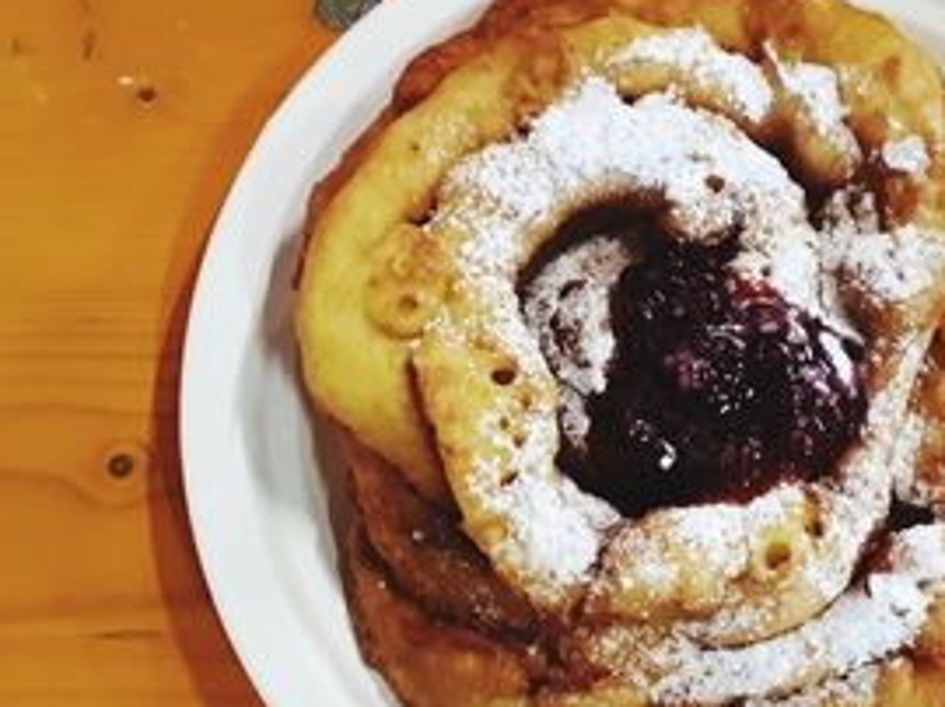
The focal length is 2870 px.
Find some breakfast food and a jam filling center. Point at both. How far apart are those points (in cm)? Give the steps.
Breakfast food: at (733, 393), depth ~ 58.3 cm
Jam filling center: at (712, 386), depth ~ 58.3 cm
Difference in the image plane ~ 0.4 cm
Depth difference = 58.3 - 58.3 = 0.0 cm
Total distance = sqrt(difference in the image plane**2 + depth difference**2) = sqrt(0.4**2 + 0.0**2) = 0.4 cm
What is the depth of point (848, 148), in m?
0.59
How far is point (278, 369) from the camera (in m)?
0.62
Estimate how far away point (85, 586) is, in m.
0.64
